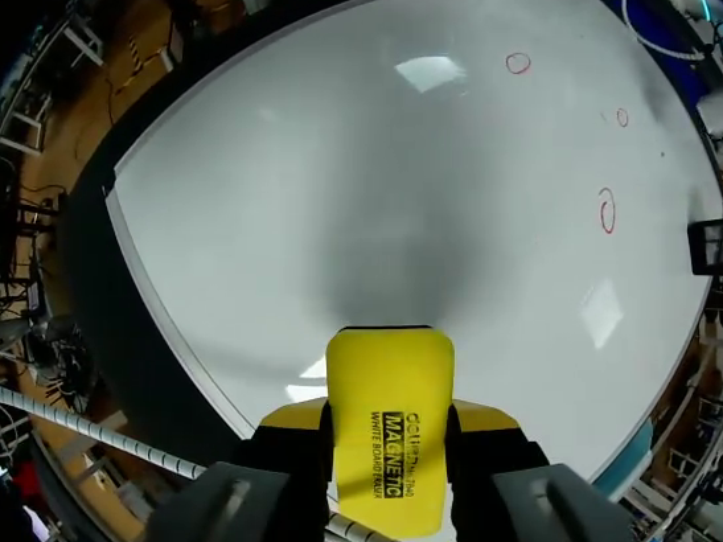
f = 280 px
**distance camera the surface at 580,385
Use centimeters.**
17.1

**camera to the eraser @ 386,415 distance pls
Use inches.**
3.5

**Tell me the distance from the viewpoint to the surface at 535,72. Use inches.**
6.9

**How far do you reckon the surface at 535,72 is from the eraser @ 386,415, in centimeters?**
30.3

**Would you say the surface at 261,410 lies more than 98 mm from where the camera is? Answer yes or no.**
yes

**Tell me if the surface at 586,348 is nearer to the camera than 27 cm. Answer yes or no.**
yes

